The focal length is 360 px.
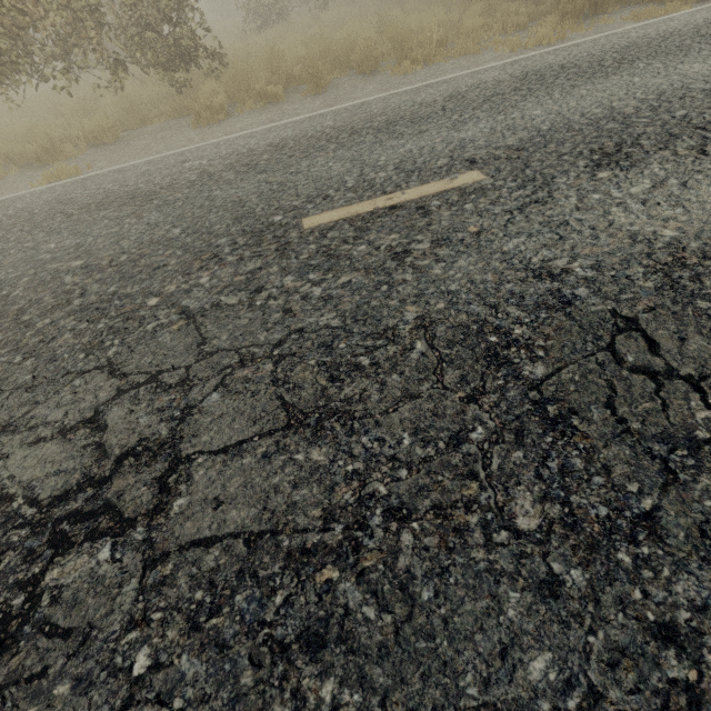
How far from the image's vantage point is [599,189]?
2.45 metres

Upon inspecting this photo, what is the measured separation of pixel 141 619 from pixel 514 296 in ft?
7.09

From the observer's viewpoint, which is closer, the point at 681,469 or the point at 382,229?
the point at 681,469

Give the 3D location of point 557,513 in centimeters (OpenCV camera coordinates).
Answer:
(71, 56, 125)

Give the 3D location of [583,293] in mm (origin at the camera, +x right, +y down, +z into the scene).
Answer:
(1195, -323, 1861)

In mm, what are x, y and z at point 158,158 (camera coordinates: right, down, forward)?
(-2901, -2901, 5230)

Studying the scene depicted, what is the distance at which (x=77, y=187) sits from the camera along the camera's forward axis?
488 cm

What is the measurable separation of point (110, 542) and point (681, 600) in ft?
6.58

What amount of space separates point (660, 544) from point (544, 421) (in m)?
0.51

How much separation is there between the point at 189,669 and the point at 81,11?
8834mm

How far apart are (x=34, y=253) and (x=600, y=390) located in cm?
469

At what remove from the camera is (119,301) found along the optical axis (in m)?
2.57

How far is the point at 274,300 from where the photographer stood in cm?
227

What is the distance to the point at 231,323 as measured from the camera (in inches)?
86.2

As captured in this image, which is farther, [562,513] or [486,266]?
[486,266]

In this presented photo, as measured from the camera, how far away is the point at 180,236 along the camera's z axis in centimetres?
311

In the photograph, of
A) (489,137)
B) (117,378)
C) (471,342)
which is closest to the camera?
(471,342)

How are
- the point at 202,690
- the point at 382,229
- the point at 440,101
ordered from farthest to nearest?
the point at 440,101, the point at 382,229, the point at 202,690

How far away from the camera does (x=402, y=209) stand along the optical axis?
2732 mm

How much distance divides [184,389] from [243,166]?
3.26m

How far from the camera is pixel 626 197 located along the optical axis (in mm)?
2342

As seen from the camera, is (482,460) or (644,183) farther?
(644,183)

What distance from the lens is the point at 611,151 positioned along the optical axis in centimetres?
276
